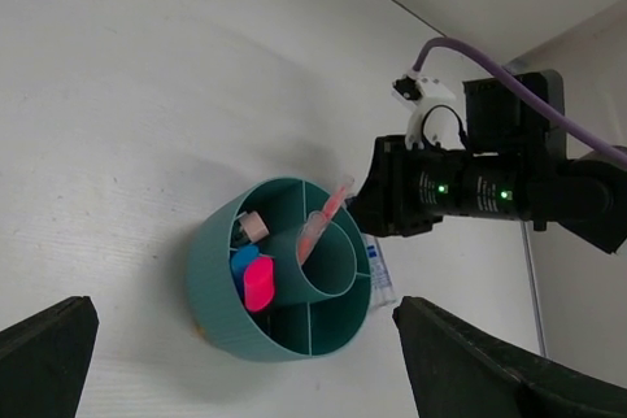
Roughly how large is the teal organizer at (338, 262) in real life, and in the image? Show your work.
Real size ≈ 16.0 cm
Opposite edges: (186, 280), (367, 260)
Size in the image = √((367 − 186)² + (280 − 260)²) = 182 px
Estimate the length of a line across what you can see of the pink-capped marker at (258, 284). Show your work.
Real size ≈ 3.7 cm
Opposite edges: (257, 259), (260, 310)
Size in the image = √((260 − 257)² + (310 − 259)²) = 51 px
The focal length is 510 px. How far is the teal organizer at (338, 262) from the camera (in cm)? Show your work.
Depth = focal length × real size ÷ size in the image = 510 × 16.0 ÷ 182 = 44.8 cm
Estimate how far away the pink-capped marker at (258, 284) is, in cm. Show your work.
Depth = focal length × real size ÷ size in the image = 510 × 3.7 ÷ 51 = 37.0 cm
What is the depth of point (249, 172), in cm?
52.1
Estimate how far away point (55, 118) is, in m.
0.413
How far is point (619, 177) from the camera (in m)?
0.359
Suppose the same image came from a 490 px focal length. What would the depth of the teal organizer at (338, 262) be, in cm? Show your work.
Depth = focal length × real size ÷ size in the image = 490 × 16.0 ÷ 182 = 43.1 cm
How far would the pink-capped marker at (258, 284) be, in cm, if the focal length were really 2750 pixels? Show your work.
Depth = focal length × real size ÷ size in the image = 2750 × 3.7 ÷ 51 = 199.5 cm
